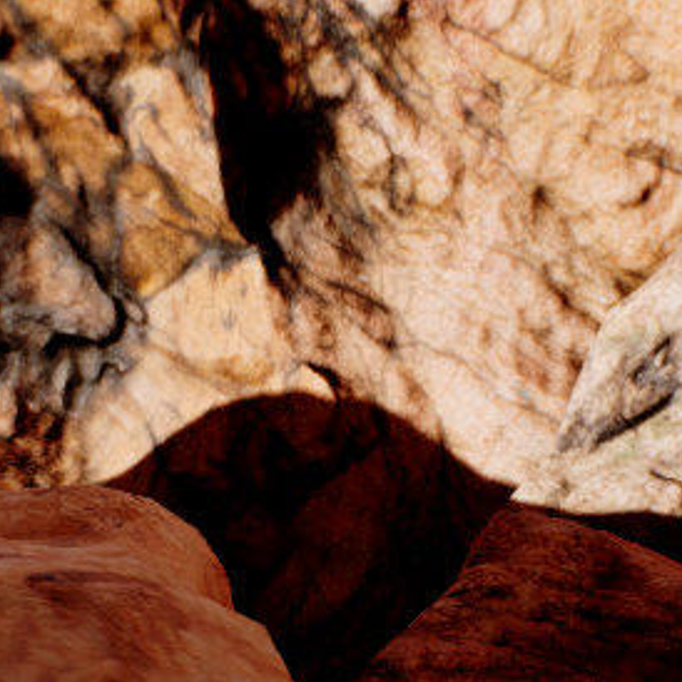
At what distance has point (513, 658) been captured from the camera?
9.19m

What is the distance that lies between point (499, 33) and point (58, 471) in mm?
12421

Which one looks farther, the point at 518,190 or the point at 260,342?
the point at 518,190

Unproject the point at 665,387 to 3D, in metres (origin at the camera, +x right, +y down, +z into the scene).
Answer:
(5.50, 0.87, 13.57)

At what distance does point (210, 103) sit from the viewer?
606 inches

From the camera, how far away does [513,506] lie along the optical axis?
12.5 metres

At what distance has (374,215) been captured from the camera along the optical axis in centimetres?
1769

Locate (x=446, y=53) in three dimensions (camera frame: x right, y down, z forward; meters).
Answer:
(2.08, -5.37, 17.14)

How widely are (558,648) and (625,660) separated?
805 millimetres

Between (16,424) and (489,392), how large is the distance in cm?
983

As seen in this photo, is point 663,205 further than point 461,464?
Yes

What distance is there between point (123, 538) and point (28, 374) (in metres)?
11.7

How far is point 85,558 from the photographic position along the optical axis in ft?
12.6

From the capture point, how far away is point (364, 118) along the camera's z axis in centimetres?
1737

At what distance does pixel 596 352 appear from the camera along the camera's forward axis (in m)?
13.5

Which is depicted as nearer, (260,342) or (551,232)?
(260,342)

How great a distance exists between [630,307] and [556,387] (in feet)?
7.61

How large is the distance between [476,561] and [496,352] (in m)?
5.24

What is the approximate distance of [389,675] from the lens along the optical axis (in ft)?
32.5

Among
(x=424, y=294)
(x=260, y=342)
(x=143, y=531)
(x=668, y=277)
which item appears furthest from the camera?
(x=424, y=294)

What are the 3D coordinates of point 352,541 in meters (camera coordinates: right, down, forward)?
(0.20, 3.57, 13.60)

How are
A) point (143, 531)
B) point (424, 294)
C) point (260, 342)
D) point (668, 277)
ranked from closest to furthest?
point (143, 531), point (668, 277), point (260, 342), point (424, 294)

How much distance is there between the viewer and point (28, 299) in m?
17.0
